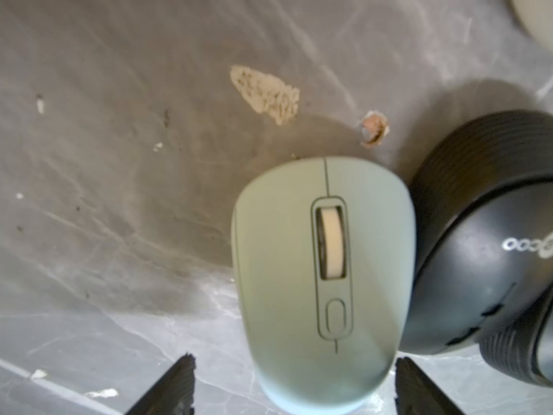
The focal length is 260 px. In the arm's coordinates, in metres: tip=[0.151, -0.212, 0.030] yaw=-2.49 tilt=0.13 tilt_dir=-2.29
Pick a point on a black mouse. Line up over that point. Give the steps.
Black mouse: at (499, 241)
Spot straight below the gripper: (291, 372)
Gap right in the image ≈ 0.061 m
Gap up in the image ≈ 0.050 m
Image right, in the arm's axes = (cos(yaw), sin(yaw)) = (cos(-2.49), sin(-2.49)) = (-0.795, -0.606)
Image up, in the arm's axes = (-sin(yaw), cos(yaw)) = (0.606, -0.795)
Move = gap right * image right + gap up * image up = 0.061 * (-0.795, -0.606) + 0.050 * (0.606, -0.795) = (-0.018, -0.077) m
Goal = tip + move = (0.151, -0.212) + (-0.018, -0.077) = (0.133, -0.289) m
Length of the move = sqrt((-0.018)^2 + (-0.077)^2) = 0.079 m
Already lined up (within 0.02 m)? 0.079 >= 0.02, so no
